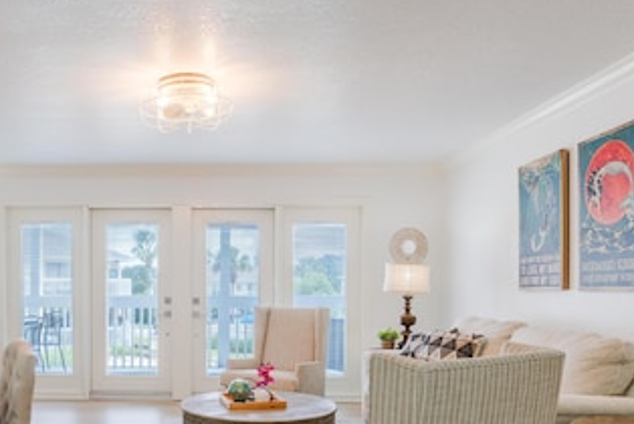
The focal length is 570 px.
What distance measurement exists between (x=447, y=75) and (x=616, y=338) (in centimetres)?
169

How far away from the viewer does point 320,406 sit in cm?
326

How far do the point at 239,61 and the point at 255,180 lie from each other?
2.80 metres

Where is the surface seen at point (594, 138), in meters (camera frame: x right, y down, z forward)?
(1.55, -0.39, 3.81)

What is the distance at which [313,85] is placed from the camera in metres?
3.54

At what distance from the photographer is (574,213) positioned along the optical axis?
3.98m

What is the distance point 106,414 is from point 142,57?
326cm

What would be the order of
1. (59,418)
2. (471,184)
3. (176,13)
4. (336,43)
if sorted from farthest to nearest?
(471,184) > (59,418) > (336,43) > (176,13)

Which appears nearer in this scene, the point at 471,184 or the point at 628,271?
the point at 628,271

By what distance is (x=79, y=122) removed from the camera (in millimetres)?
4005

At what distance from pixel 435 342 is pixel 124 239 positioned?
10.5ft

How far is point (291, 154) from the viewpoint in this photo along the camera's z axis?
17.6 feet

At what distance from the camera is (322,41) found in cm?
292

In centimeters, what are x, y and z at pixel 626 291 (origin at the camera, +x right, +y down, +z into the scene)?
(162, 46, 346)

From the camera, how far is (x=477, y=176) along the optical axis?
5.37m

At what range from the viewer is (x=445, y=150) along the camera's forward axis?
5.51 meters

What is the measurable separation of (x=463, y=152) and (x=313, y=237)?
5.05ft

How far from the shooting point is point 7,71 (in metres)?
3.00

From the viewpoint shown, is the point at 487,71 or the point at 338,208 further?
the point at 338,208

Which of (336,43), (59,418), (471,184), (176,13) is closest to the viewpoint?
(176,13)

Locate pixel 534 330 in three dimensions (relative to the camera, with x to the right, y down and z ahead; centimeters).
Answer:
(128, 75, 377)

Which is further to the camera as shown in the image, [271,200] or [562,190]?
[271,200]

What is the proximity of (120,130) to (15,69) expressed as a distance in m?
1.30
